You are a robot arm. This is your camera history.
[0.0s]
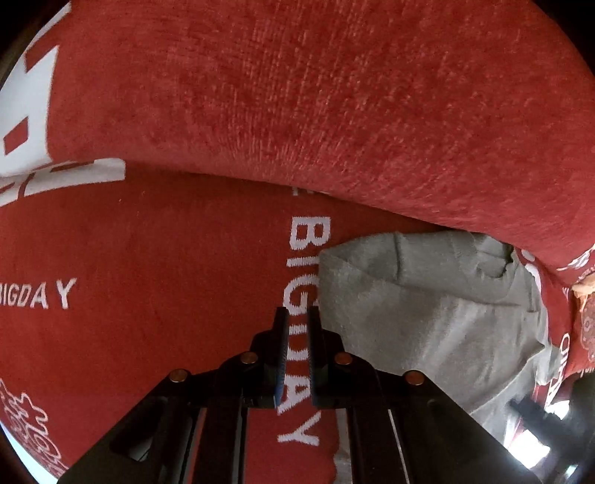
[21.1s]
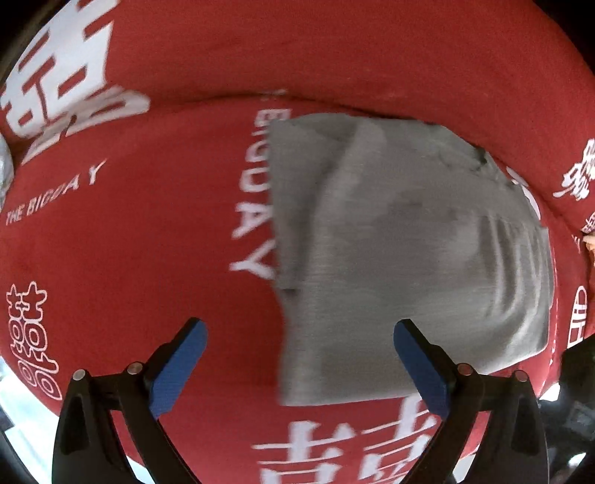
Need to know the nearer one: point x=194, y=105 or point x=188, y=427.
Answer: Point x=188, y=427
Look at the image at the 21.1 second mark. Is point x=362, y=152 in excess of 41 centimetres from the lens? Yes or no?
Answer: No
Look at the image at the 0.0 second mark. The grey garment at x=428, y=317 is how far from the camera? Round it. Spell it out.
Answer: Seventeen centimetres
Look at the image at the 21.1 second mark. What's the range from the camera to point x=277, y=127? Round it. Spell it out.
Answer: Twenty-two centimetres
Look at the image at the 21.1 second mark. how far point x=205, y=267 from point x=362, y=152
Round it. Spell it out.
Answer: Nineteen centimetres
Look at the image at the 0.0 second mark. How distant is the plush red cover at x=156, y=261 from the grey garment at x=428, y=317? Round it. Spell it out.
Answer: Twenty-two centimetres
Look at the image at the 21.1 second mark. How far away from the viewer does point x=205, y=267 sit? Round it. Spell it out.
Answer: Nineteen centimetres
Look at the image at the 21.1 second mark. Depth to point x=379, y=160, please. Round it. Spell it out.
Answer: Twenty-two centimetres
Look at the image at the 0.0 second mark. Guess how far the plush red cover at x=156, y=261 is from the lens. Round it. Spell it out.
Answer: Fifteen centimetres
